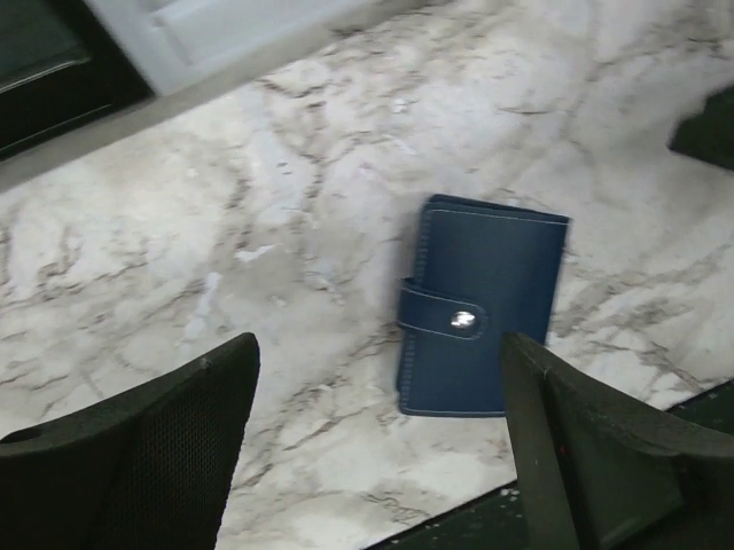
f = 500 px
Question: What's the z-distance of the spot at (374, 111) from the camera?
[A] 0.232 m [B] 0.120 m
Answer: [A]

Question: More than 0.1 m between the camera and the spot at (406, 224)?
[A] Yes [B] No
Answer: [A]

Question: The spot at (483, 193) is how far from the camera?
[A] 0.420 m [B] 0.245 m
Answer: [B]

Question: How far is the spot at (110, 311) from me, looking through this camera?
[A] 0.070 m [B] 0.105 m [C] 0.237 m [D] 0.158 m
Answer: [C]

